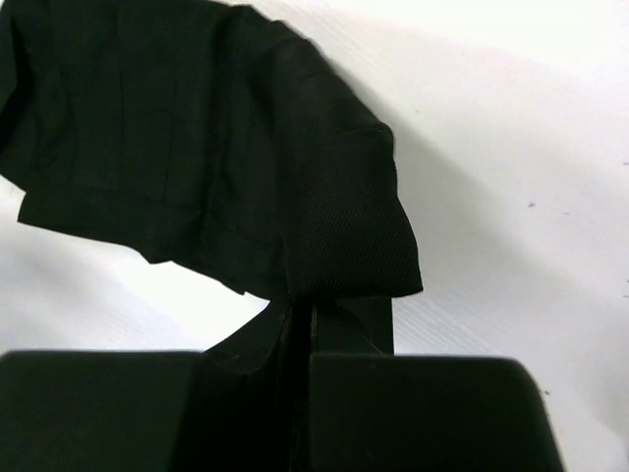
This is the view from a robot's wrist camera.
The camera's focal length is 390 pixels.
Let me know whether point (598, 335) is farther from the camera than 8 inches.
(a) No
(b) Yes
(b) Yes
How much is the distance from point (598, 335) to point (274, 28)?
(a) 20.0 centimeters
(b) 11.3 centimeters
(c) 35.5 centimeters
(c) 35.5 centimeters
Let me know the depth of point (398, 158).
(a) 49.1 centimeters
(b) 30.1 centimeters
(b) 30.1 centimeters
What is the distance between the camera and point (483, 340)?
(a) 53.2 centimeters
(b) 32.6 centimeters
(b) 32.6 centimeters
